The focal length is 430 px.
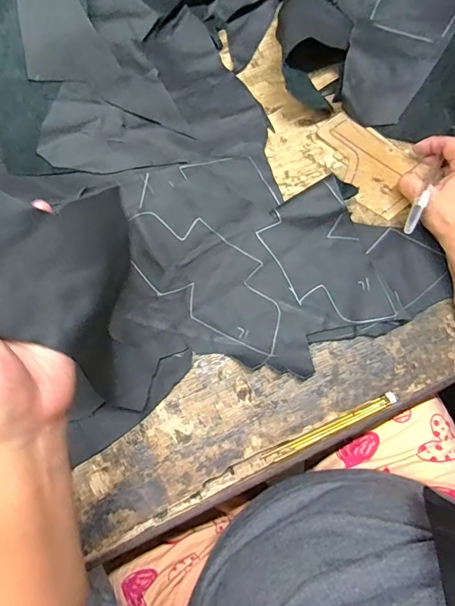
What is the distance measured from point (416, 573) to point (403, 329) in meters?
0.212

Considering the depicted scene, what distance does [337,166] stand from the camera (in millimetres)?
466

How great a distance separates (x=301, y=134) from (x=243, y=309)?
212 millimetres

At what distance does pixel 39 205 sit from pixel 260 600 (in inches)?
12.73

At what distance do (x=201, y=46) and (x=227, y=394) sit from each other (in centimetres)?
39.1

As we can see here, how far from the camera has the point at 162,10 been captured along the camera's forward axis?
469 millimetres

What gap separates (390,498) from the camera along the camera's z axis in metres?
0.370

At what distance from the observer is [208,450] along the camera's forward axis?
390mm

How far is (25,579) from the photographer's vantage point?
252 mm

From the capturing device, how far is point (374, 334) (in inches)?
16.49

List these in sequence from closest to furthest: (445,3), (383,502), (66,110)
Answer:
(383,502), (66,110), (445,3)

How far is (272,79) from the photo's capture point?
1.609 ft

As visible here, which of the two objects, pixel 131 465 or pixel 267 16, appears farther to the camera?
pixel 267 16

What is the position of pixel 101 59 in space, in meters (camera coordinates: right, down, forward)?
(-0.131, -0.253, 0.444)

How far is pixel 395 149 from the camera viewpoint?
18.39 inches

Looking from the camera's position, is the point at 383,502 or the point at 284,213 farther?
the point at 284,213

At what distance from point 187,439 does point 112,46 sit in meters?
0.409

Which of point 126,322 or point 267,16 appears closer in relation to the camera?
point 126,322

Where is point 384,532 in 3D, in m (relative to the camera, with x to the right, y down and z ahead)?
(0.123, 0.181, 0.336)

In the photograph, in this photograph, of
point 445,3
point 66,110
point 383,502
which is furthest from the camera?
point 445,3

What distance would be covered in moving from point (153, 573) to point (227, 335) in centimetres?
30.1

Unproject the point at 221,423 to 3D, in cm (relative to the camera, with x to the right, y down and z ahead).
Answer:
(-0.5, 11.2, 39.7)

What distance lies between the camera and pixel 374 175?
461 mm
